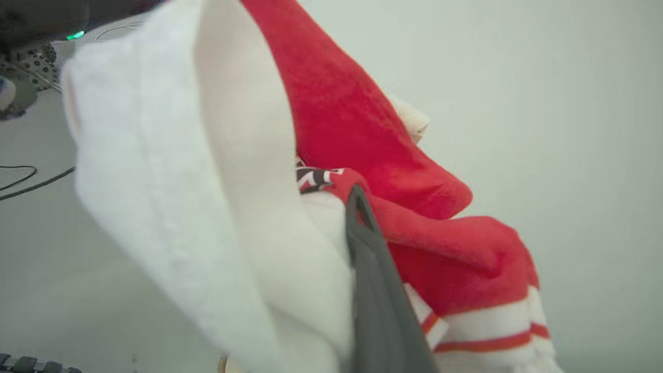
<question>What's the z-distance of pixel column 547, row 299 from the camera? A rough figure will do. Say it as you would aloud.</question>
<answer>Forty-one centimetres.</answer>
